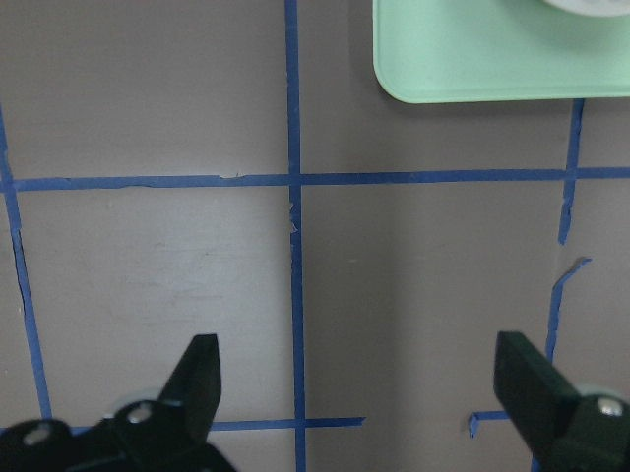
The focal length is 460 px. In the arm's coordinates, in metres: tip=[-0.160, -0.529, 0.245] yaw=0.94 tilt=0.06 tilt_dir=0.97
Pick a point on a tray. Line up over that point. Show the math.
Tray: pixel (440, 49)
Where the gripper would land: (325, 220)
Error right in the image ≈ 0.096 m
Error up in the image ≈ 0.140 m
Image right, in the arm's axes = (cos(yaw), sin(yaw)) = (cos(0.94), sin(0.94)) = (0.590, 0.808)
Image up, in the arm's axes = (-sin(yaw), cos(yaw)) = (-0.808, 0.590)
Move = error right × image right + error up × image up = 0.096 × (0.590, 0.808) + 0.140 × (-0.808, 0.590) = (-0.056, 0.160) m
Target = tip + move = (-0.160, -0.529) + (-0.056, 0.160) = (-0.216, -0.369) m
Distance to move = √((-0.056)² + 0.160²) = 0.170 m
Lined up to begin with (within 0.02 m)? 0.170 ≥ 0.02, so no
